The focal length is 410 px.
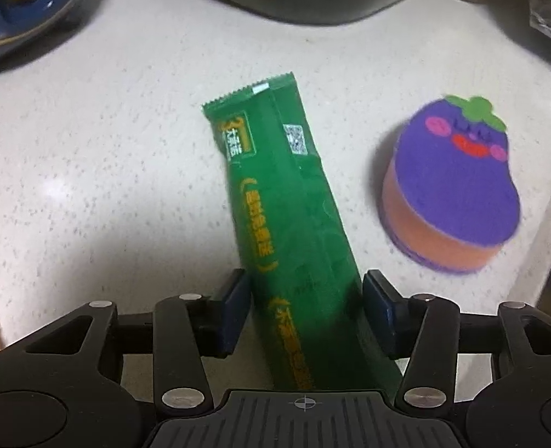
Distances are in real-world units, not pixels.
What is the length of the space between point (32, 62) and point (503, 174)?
33.6 centimetres

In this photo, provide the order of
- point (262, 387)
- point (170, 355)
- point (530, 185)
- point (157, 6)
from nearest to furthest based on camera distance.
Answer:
1. point (170, 355)
2. point (262, 387)
3. point (530, 185)
4. point (157, 6)

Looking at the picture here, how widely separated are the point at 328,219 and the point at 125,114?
150 mm

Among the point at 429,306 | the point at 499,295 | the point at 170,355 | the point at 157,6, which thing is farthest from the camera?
the point at 157,6

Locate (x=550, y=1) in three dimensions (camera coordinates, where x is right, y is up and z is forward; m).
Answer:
(0.244, 0.193, 0.265)

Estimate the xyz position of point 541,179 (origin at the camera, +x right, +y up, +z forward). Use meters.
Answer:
(0.176, 0.026, 0.231)

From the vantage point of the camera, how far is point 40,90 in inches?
9.75

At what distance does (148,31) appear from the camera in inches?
11.45

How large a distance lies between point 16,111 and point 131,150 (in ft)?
0.339

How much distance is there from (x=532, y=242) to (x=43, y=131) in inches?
11.94

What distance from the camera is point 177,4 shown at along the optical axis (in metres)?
0.318

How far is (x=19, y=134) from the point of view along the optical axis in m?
0.225

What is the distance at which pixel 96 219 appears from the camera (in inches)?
7.73

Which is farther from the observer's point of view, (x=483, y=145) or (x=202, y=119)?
(x=202, y=119)

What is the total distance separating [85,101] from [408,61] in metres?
0.240

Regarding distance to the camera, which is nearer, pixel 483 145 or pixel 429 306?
pixel 429 306

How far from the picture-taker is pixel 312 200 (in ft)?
0.570

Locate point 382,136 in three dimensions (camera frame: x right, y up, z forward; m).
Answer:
(0.065, 0.053, 0.242)

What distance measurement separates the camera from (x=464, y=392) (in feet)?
0.501

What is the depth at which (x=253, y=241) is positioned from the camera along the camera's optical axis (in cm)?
17.5

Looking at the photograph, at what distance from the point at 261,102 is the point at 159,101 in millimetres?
81

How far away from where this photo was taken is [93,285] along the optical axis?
178 millimetres

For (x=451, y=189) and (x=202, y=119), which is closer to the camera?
(x=451, y=189)
